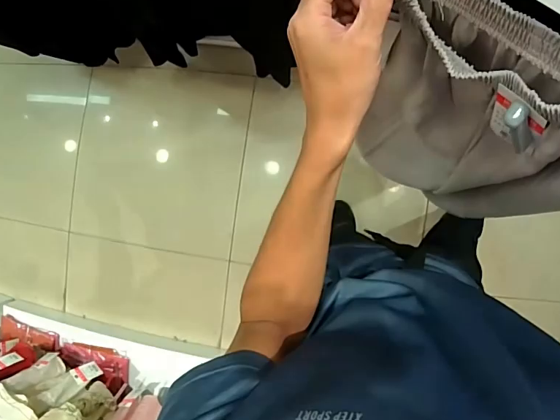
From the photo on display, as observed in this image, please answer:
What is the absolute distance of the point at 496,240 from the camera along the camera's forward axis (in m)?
1.588

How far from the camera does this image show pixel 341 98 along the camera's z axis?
30.6 cm

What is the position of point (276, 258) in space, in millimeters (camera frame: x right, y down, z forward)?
(-3, 41, 382)

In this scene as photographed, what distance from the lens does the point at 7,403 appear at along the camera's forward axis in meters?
0.719

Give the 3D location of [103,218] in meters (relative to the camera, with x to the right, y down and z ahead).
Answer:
(-0.649, 0.030, 1.558)

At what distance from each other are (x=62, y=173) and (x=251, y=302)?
4.738ft

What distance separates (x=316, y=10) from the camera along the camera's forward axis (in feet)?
0.934

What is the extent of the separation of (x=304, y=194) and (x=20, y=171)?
5.506 ft

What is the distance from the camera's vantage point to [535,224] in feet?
5.136

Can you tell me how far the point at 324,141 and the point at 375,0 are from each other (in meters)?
0.109

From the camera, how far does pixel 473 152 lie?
0.431 meters

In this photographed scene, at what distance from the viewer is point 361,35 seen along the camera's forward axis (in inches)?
11.29

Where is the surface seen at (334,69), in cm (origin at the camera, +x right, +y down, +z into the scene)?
(3.6, -9.6, 29.4)

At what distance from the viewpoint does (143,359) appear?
1.441 m

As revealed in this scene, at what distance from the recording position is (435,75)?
1.183ft
